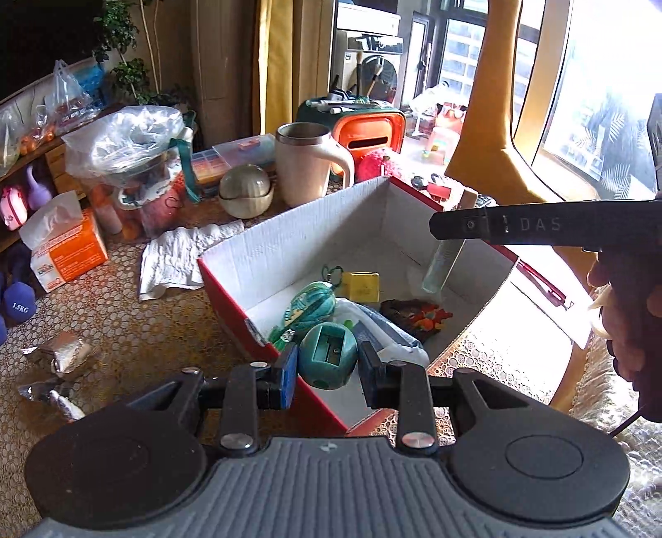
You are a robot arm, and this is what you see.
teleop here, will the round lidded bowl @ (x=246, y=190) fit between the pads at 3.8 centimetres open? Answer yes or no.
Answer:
no
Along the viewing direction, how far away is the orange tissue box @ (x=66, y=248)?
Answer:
about 35 centimetres
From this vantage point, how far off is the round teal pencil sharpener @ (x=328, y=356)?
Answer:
about 14 centimetres
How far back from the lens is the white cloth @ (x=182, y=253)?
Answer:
about 43 centimetres
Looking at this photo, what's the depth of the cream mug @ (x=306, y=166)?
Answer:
about 46 centimetres
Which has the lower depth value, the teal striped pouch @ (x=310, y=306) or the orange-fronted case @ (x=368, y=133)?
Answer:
the teal striped pouch
